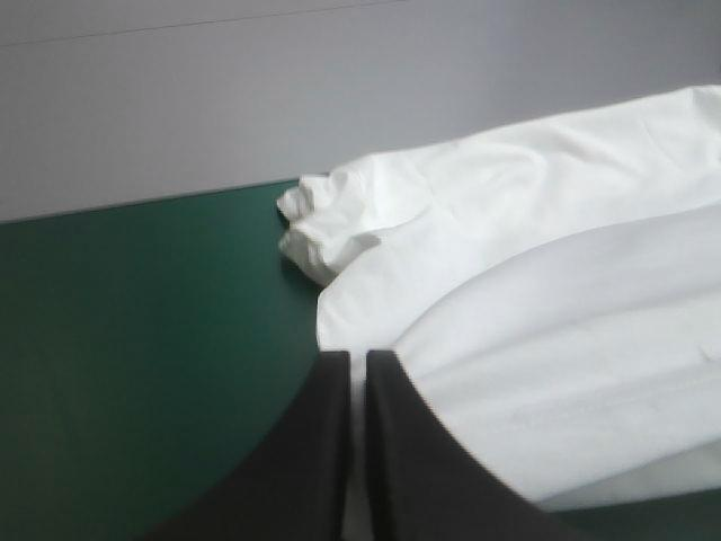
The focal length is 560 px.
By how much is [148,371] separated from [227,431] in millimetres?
77

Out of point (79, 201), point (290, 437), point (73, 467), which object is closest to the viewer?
point (290, 437)

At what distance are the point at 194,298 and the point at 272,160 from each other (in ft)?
0.527

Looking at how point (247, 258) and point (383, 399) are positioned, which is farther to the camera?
point (247, 258)

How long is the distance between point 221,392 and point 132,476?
0.244ft

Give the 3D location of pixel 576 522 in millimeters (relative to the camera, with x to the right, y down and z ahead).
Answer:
(126, 160, 322)

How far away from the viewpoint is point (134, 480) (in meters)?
0.363

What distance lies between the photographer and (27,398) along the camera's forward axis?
1.300ft

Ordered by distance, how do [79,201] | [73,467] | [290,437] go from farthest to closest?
1. [79,201]
2. [73,467]
3. [290,437]

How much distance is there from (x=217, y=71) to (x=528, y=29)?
38.0 centimetres

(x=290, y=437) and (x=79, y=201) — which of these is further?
(x=79, y=201)

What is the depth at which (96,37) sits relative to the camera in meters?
0.657

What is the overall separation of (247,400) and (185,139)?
0.283 metres

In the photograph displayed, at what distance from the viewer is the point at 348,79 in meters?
0.623

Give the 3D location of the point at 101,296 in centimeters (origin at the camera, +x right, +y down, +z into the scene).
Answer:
(-20.4, 4.3, 45.0)

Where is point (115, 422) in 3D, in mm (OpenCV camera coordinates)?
(-165, 123, 386)

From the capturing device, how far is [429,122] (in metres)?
0.582

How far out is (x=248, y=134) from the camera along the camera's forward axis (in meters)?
0.563

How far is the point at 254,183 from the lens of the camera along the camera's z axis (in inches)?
20.68

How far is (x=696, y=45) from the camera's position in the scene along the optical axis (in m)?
0.679

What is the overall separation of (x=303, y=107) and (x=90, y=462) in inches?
15.07

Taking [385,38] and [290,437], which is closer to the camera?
[290,437]

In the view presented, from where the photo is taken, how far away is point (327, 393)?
9.5cm
